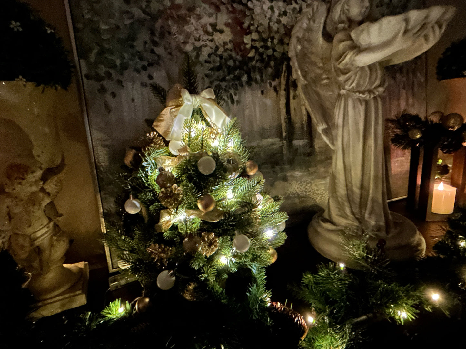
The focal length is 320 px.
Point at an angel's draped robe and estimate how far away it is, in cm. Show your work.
Position in the image: (357, 143)
Opposite edges: (349, 32), (361, 227)
Size in the image = √((361 - 349)² + (227 - 32)²) = 195 px
Real size ≈ 49.0 cm
Distance from the camera = focal length × real size / size in the image = 320 × 49.0 / 195 = 80.4 cm
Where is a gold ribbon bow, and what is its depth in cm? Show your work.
Position in the image: (184, 112)
Opposite edges: (156, 129), (214, 102)
Size in the image = √((214 - 156)² + (129 - 102)²) = 64 px
Real size ≈ 12.6 cm
Distance from the camera = focal length × real size / size in the image = 320 × 12.6 / 64 = 63.0 cm
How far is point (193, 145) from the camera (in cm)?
58.0
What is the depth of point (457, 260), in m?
0.665
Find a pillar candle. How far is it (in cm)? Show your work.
Position in the image: (443, 198)
Opposite edges: (441, 214), (445, 184)
Size in the image = √((445 - 441)² + (214 - 184)²) = 30 px
Real size ≈ 9.3 cm
Distance from the camera = focal length × real size / size in the image = 320 × 9.3 / 30 = 99.2 cm
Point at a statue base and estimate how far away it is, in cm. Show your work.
Position in the image: (393, 247)
Opposite edges: (309, 237), (425, 242)
Size in the image = √((425 - 309)² + (242 - 237)²) = 116 px
Real size ≈ 29.7 cm
Distance from the camera = focal length × real size / size in the image = 320 × 29.7 / 116 = 81.9 cm
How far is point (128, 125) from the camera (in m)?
0.766
